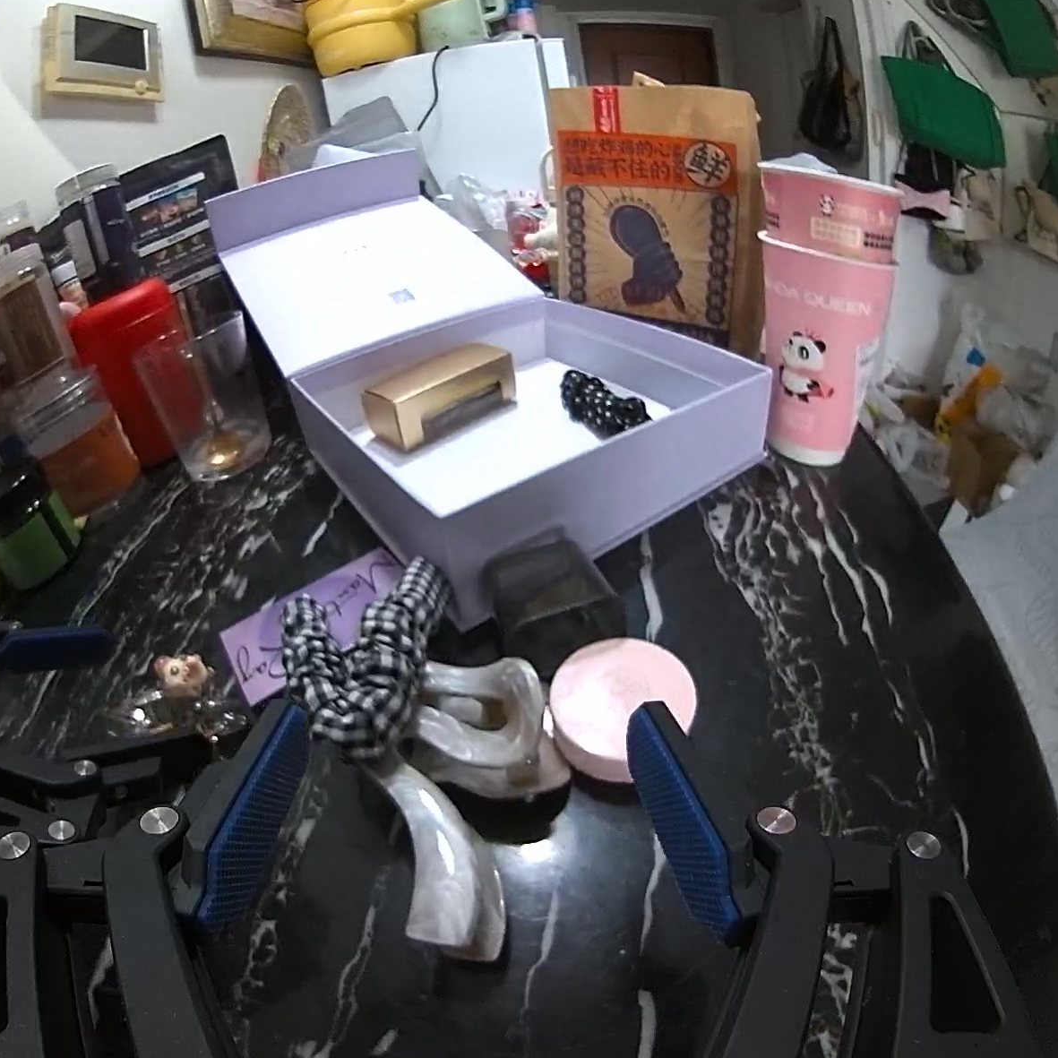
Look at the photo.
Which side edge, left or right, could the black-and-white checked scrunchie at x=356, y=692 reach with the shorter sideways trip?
left
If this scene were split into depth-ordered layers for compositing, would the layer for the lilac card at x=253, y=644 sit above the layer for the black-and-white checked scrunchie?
no
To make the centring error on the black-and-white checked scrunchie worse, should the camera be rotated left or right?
right
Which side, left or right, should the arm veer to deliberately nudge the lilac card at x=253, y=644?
left
